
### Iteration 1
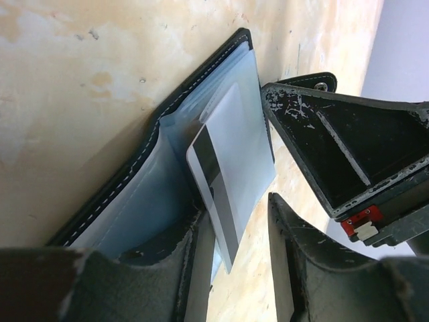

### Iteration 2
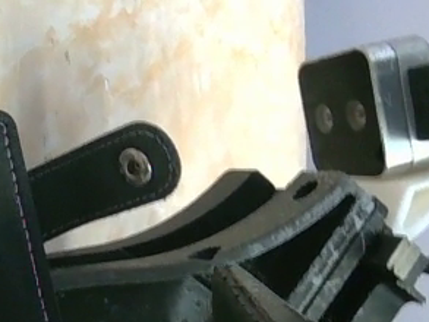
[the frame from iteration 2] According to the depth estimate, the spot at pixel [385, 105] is twenty centimetres from the camera.
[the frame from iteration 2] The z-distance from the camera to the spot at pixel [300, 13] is fifty-three centimetres.
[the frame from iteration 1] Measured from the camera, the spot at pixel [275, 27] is eighteen centimetres away.
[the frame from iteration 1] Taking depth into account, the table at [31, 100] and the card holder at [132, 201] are five centimetres apart.
